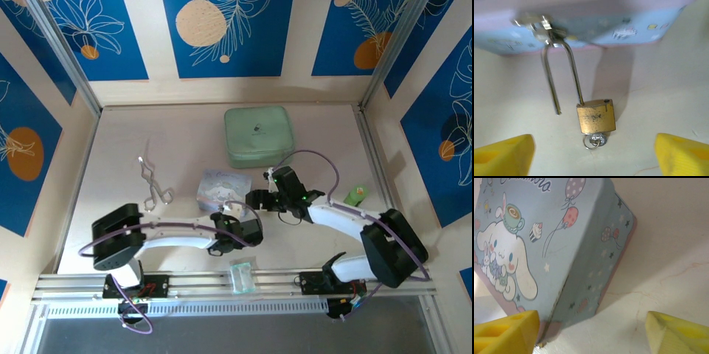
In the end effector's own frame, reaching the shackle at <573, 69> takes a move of 17 mm to the left, 34 mm up and 40 mm forward.
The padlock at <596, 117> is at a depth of 117 mm.
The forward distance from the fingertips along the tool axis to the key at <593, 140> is 28 mm.
